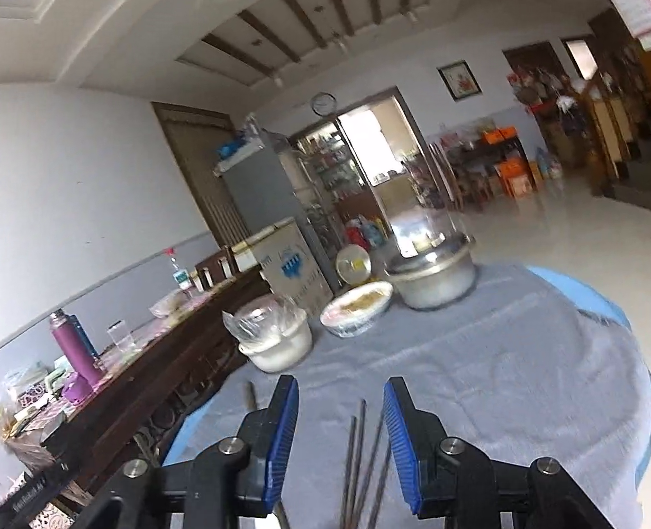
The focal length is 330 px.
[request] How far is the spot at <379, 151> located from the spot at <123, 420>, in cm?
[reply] ~499.5 centimetres.
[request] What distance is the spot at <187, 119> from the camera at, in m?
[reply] ~3.109 metres.
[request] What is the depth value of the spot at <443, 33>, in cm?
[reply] ~374.3 centimetres.
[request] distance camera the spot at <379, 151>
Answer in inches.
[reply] ~191.8 inches.
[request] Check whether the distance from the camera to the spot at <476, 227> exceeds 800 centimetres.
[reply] No.
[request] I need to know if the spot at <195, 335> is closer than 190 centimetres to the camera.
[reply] Yes.
